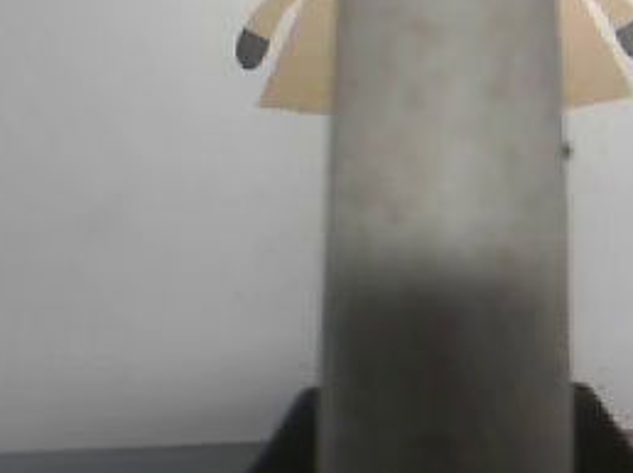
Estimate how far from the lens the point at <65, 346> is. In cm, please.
21 cm
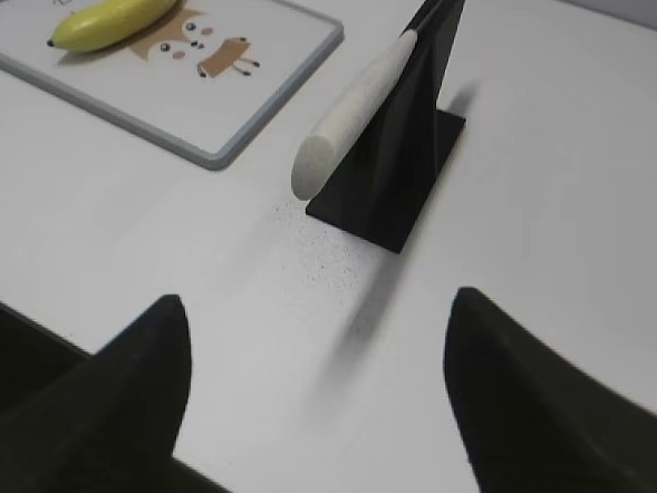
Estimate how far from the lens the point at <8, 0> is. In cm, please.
53 cm
